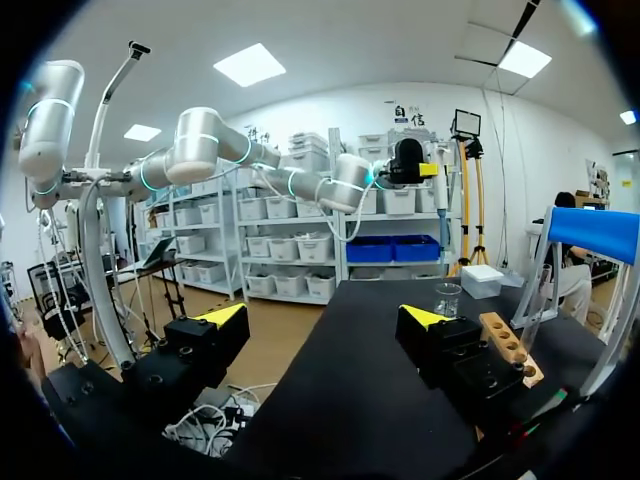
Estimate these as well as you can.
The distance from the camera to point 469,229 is 201 centimeters.
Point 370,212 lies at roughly 190 centimeters from the camera.
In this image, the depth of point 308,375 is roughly 30 centimeters.
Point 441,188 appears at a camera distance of 36 centimeters.
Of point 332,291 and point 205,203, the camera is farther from point 205,203.
